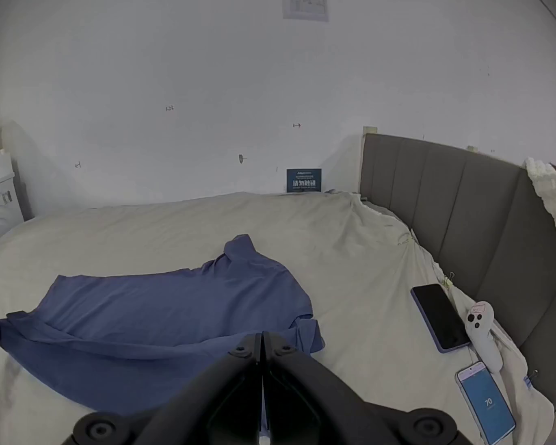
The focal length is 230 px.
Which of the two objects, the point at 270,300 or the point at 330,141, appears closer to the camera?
the point at 270,300

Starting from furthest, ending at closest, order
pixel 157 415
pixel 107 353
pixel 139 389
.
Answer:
pixel 107 353 > pixel 139 389 > pixel 157 415

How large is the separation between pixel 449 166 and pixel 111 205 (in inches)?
59.67

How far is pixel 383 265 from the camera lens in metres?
0.511

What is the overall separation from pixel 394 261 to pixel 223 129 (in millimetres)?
915

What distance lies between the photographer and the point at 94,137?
3.093 ft

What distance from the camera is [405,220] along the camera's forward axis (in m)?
0.678

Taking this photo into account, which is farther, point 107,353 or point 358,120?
point 358,120

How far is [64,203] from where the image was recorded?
105.2cm

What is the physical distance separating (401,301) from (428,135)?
3.700ft

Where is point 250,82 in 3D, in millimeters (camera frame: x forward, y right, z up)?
(945, -119, 652)

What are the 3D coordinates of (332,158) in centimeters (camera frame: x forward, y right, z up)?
(111.6, 27.4, 32.3)

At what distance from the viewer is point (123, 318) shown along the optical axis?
0.361m

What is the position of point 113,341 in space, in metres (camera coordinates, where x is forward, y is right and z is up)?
(0.305, -0.294, -0.211)

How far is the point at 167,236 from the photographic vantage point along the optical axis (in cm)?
68.3

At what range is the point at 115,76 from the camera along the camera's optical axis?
2.741 feet

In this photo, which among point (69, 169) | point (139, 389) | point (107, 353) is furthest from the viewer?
point (69, 169)

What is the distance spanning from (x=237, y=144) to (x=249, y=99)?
8.77 inches

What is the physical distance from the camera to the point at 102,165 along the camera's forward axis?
100.8cm

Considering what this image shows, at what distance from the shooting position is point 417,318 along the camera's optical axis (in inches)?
14.46

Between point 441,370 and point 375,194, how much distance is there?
739 millimetres

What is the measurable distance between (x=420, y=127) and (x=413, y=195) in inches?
29.04
